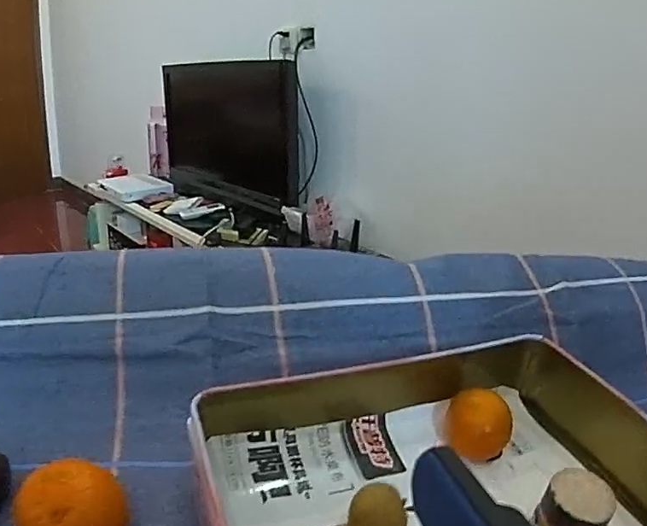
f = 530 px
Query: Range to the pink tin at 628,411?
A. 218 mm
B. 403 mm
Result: A. 218 mm
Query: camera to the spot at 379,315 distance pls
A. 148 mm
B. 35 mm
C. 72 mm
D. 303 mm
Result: D. 303 mm
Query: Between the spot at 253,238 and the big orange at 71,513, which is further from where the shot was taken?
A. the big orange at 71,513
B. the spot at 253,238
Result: B. the spot at 253,238
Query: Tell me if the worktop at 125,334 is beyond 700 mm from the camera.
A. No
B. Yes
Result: A. No
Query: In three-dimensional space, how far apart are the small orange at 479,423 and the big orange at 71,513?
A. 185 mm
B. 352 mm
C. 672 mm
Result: A. 185 mm
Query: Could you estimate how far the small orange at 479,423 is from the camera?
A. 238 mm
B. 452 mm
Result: A. 238 mm
